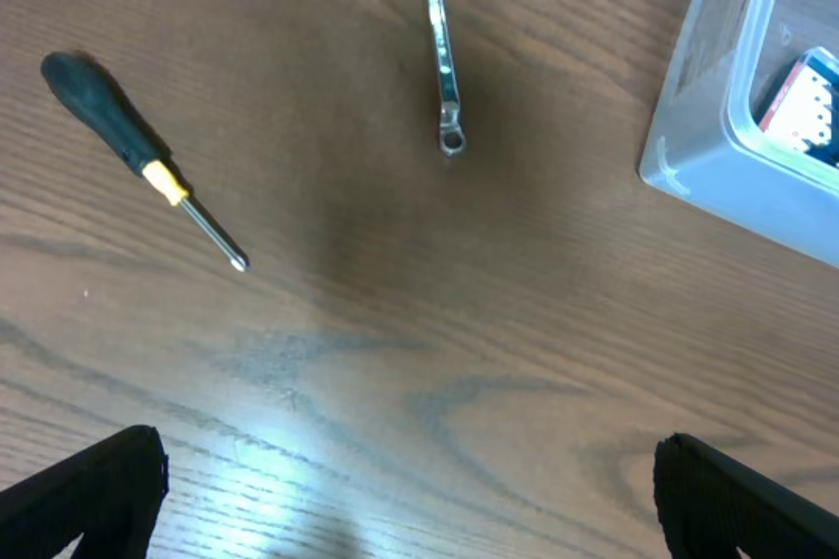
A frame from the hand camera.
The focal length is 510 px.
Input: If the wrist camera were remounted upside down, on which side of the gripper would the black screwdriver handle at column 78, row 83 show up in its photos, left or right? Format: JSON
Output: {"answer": "right"}
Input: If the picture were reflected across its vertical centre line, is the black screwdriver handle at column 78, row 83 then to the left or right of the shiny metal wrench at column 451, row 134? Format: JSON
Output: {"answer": "right"}
